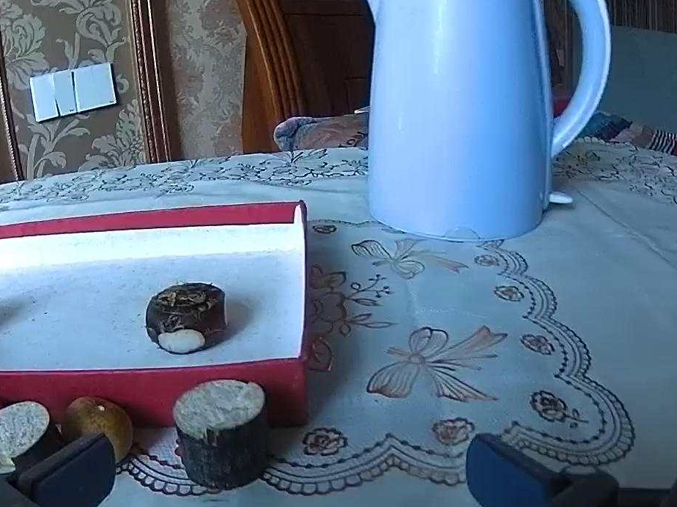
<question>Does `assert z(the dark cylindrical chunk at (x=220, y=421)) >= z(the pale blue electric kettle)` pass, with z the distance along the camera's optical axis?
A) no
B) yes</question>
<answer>A) no</answer>
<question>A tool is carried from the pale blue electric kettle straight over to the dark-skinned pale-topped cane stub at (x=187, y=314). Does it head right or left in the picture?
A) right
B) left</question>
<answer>B) left</answer>
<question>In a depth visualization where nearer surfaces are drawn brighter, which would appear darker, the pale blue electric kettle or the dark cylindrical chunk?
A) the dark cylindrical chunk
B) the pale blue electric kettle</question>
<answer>B) the pale blue electric kettle</answer>
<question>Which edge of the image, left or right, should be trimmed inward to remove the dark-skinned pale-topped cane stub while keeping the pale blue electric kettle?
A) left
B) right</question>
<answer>A) left</answer>
